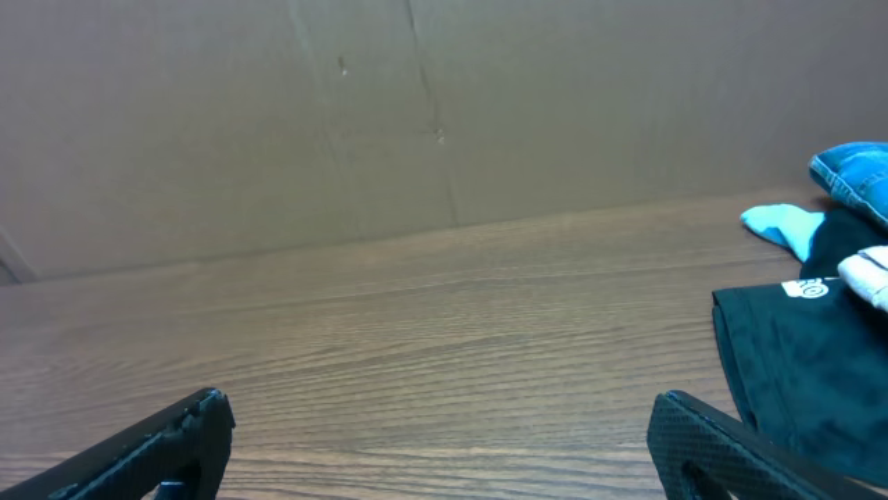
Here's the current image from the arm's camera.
[request] Give me the depth of the white logo.
A: 342 mm
B: 550 mm
[reply] A: 342 mm
[request] How far apart sideways are the gripper tips and the white logo, and in what direction?
A: left by 282 mm
B: right by 282 mm
[reply] B: right by 282 mm
